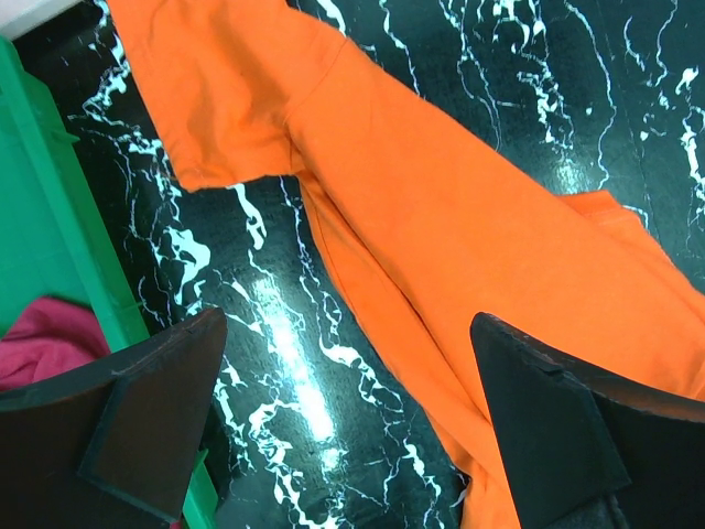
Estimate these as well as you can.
What's the distance from my viewpoint to the surface at (544, 362)? In inches, please. Use a full sentence.
The photo places the surface at (544, 362) at a depth of 3.9 inches.
Which lies at the greater depth: the surface at (392, 399) or the surface at (73, 376)? Use a full sentence.
Depth comparison of the surface at (392, 399) and the surface at (73, 376): the farther is the surface at (392, 399).
What's the camera's distance to the surface at (636, 149)? In inches, please. Use a full sentence.
Along the camera's viewing axis, the surface at (636, 149) is 13.1 inches out.
How far off is the surface at (49, 128) from whoever took this picture? In inches, please. Use a full sentence.
The distance from the camera to the surface at (49, 128) comes out to 10.6 inches.
How long would a straight line from the surface at (117, 137) to the surface at (73, 376) be? In inches, please. Use a full sentence.
The straight-line distance between the surface at (117, 137) and the surface at (73, 376) is 11.0 inches.
Between the surface at (401, 379) and the surface at (392, 399), how far is it? In inches, please. Use a full sentence.
As the crow flies, the surface at (392, 399) to the surface at (401, 379) is 1.2 inches.
Range to the surface at (117, 137)? In inches, please. Use a full sentence.
The camera is separated from the surface at (117, 137) by 12.3 inches.
What's the depth to the surface at (401, 379)? In inches, please. Use a full sentence.
Looking through the camera, the surface at (401, 379) is about 12.7 inches away.
